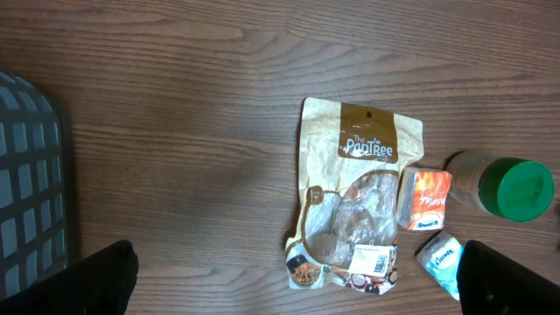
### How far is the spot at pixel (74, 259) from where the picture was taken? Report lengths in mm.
318 millimeters.

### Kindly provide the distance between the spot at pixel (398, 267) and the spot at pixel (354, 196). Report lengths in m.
Around 0.132 meters, point to point.

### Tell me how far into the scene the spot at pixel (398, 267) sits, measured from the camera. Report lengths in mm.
Around 379 millimeters.

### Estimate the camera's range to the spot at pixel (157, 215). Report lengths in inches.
Around 13.1 inches.

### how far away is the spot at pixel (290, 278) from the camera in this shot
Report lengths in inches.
That's 13.0 inches.

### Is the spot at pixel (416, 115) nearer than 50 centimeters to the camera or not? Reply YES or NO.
YES

